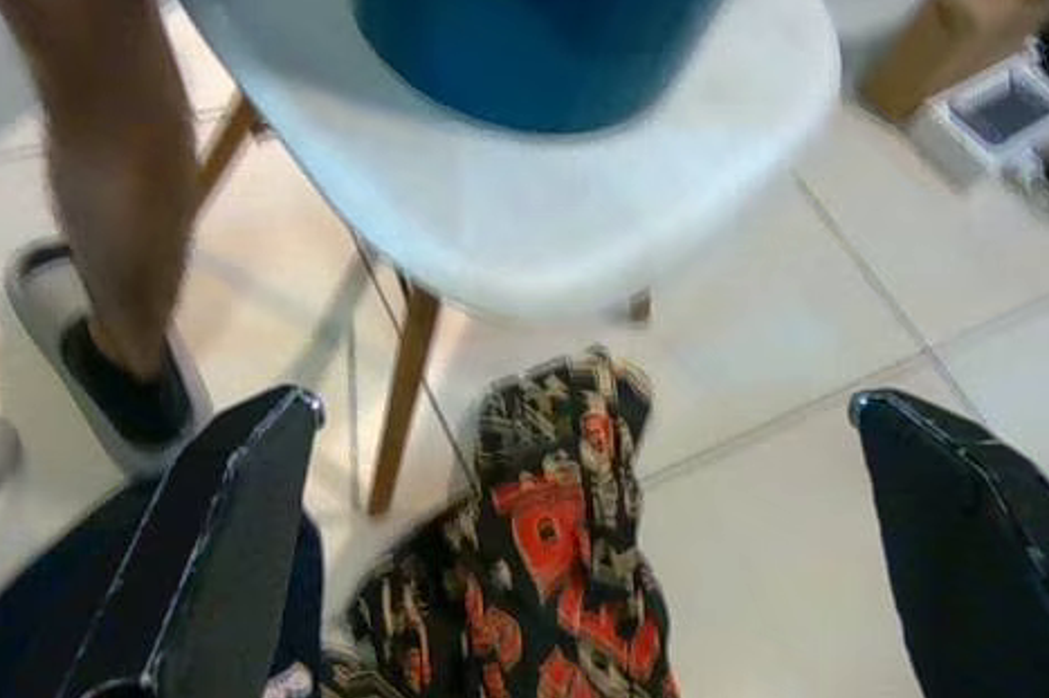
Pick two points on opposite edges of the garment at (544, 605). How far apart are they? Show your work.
True size ≈ 25.9 cm
Edges: (353, 626), (659, 593)
Size in pixels = √((659 - 353)² + (626 - 593)²) = 308 px
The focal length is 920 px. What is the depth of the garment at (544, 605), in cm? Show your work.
Distance = focal length · true size / size in pixels = 920 · 25.9 / 308 = 77.4 cm
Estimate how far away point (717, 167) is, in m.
0.578
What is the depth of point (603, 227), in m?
0.525
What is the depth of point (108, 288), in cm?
63.6
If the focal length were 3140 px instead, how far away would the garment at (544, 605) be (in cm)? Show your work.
Distance = focal length · true size / size in pixels = 3140 · 25.9 / 308 = 264.0 cm
